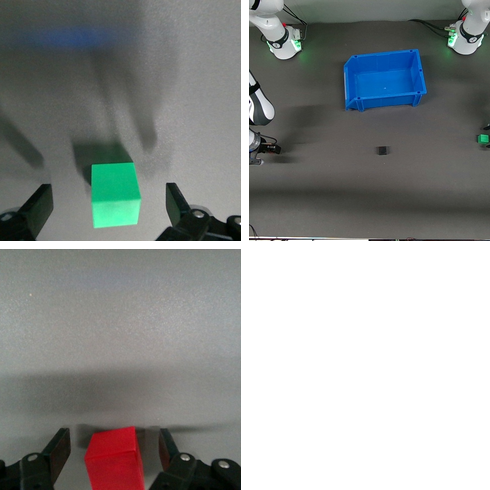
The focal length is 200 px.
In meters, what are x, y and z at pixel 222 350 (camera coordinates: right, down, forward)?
(0.081, -0.015, 0.153)

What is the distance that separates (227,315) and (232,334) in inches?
0.58

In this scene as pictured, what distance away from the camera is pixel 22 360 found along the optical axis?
15.8 cm

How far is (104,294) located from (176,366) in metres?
0.081

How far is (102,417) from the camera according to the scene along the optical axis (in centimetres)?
16.1

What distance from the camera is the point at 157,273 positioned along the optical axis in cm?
14.8

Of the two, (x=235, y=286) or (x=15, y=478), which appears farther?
(x=235, y=286)

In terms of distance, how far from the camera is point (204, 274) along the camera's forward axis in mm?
147

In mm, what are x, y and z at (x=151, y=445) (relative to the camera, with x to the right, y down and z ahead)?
(26, 64, 163)

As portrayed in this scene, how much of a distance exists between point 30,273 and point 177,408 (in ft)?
0.519

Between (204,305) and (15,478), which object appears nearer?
(15,478)

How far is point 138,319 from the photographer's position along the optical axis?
0.152 meters

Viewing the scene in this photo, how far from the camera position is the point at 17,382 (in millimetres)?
160

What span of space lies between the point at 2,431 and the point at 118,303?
0.143 metres

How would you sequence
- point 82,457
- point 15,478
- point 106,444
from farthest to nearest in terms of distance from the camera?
point 82,457
point 106,444
point 15,478

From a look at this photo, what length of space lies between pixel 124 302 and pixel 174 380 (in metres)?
0.074

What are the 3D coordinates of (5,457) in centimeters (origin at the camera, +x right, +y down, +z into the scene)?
(-10.0, 7.6, 16.7)

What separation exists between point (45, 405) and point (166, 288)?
0.136 m

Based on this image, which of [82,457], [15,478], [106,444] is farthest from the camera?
[82,457]

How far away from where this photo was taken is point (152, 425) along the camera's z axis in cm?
16.1

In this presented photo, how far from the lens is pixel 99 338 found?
0.154 metres

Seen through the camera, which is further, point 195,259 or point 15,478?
point 195,259

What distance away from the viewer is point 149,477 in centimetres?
16.6
